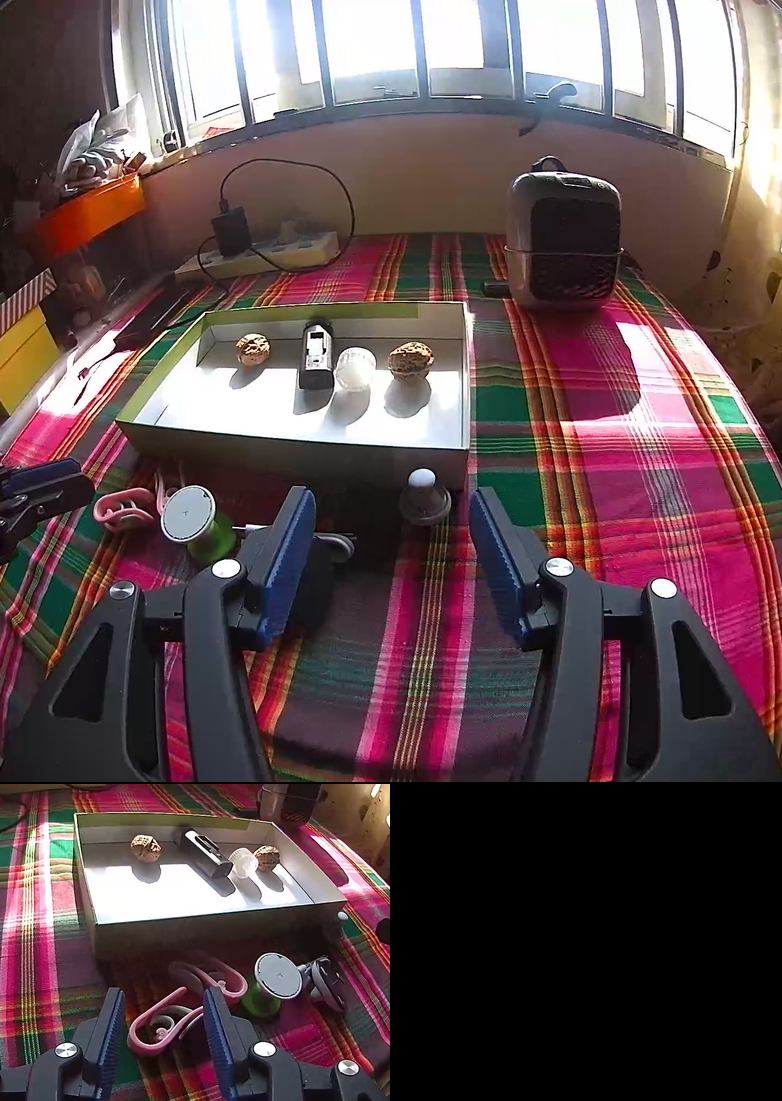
Input: If I'm looking through this camera, how far away is the pink ear-hook earphone seen at 150,1027? Report lengths in meters. Digits only.
Output: 0.150
Input: Where along the depth axis is the dark cylinder seen at 204,855, counting from the camera? Report lengths in meters. Digits only.
Output: 0.267
Input: How far apart, point to point, are the dark cylinder seen at 204,855 and point 326,986? Report lengths in meters. Digits only.
Output: 0.164
Input: the depth at point 212,897? Report lengths in meters. Digits only.
Output: 0.255
